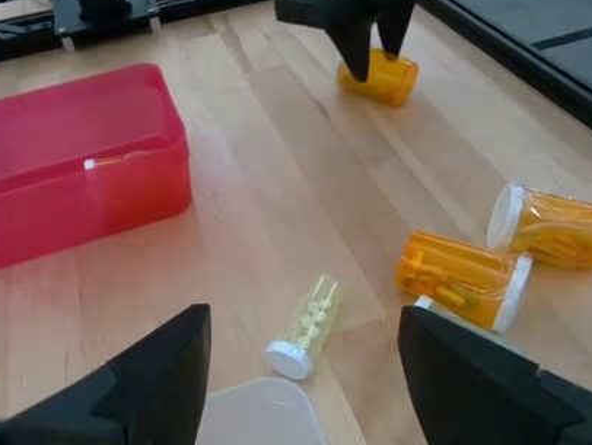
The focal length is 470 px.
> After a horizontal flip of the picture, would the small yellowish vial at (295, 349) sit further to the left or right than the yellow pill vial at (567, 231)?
Right
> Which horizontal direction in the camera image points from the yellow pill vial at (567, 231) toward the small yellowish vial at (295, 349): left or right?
Left
